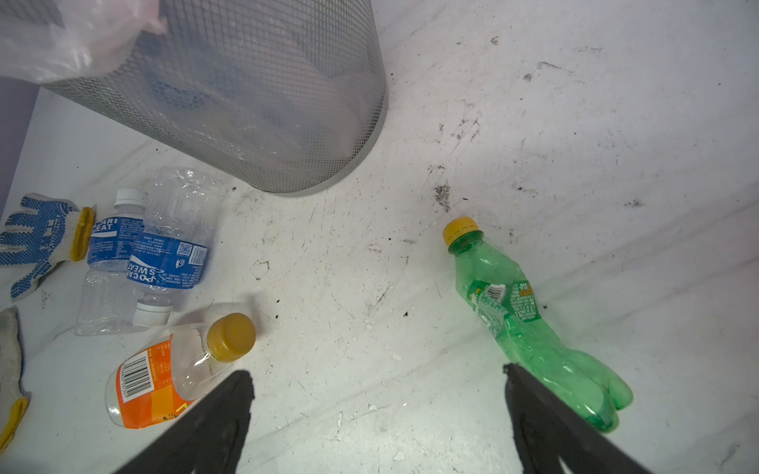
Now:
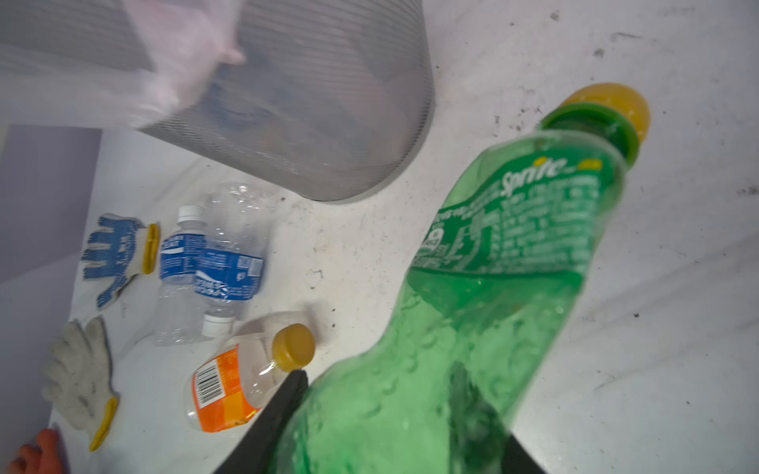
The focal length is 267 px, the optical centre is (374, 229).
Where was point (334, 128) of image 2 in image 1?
[277, 116]
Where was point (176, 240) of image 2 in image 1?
[109, 223]
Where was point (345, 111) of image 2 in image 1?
[287, 99]
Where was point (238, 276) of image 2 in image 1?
[177, 263]
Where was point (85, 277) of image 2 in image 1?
[1, 263]
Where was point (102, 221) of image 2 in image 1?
[26, 201]
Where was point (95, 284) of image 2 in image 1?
[11, 271]
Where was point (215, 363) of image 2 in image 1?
[145, 354]
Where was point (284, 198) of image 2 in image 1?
[235, 188]
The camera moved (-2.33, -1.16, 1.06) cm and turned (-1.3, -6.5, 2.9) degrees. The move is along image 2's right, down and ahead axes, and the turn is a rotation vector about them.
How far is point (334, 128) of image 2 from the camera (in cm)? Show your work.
In image 1: (277, 116)
Lens distortion: small
With the camera's turn undone = (277, 116) rotated by (1.3, 6.5, -2.9) degrees = (304, 117)
Shift in x = 304 - 334 = -30 px
Pixels from centre = 304 - 374 = -70 px
Depth = (focal length · move right - pixels from centre · move ahead) / shift = (267 · (-2.33) - (-70) · 1.06) / (-30) = (-622.11 - (-74.2)) / (-30) = -547.91 / (-30) = 18.3 cm
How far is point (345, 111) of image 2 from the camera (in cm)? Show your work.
In image 1: (287, 99)
Lens distortion: small, but non-square pixels can throw off triangulation
Depth by eye ≈ 17.1 cm
